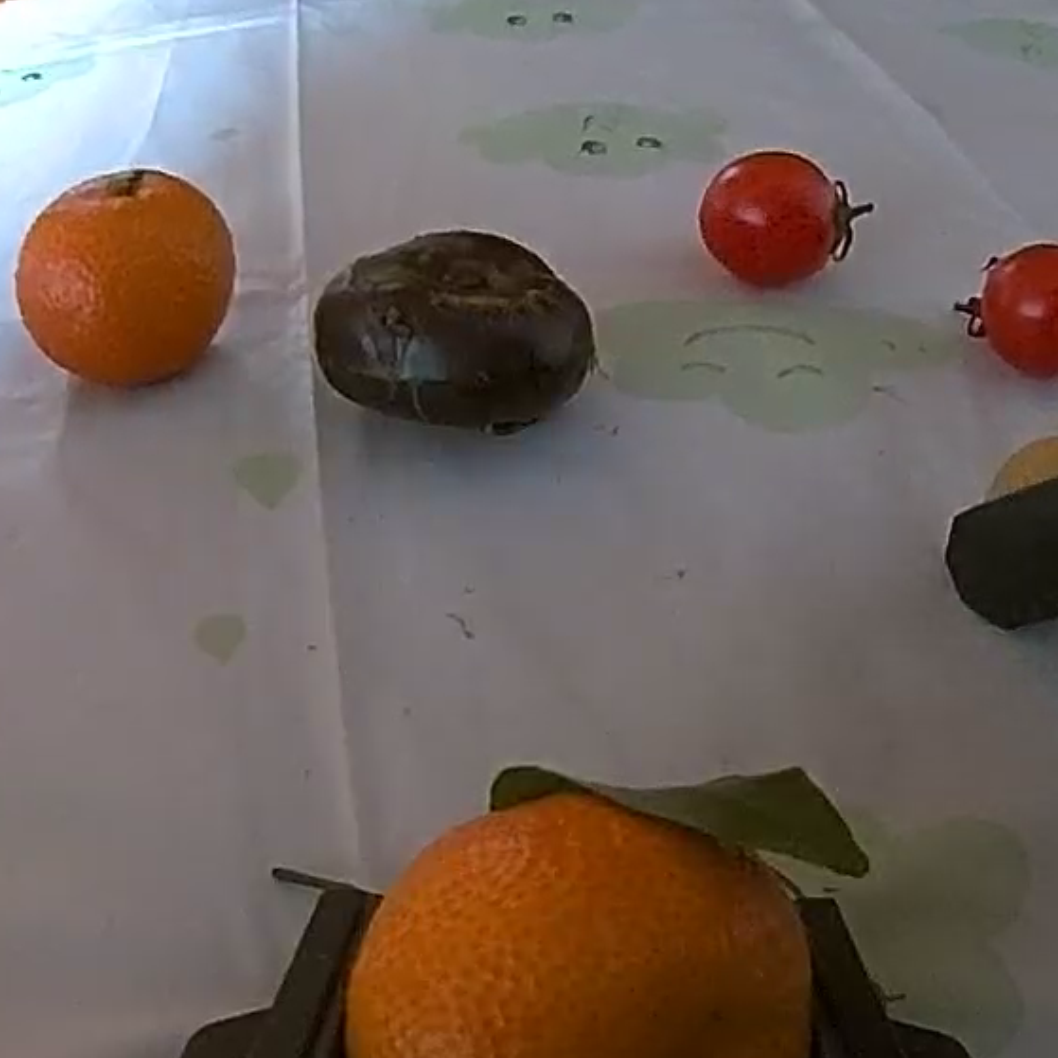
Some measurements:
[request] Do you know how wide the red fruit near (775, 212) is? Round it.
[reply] Around 3 cm
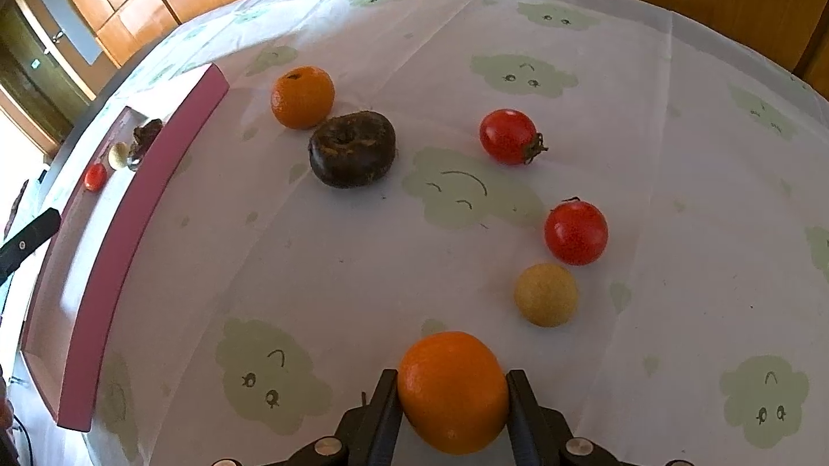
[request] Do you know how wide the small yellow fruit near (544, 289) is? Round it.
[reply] Around 2 cm
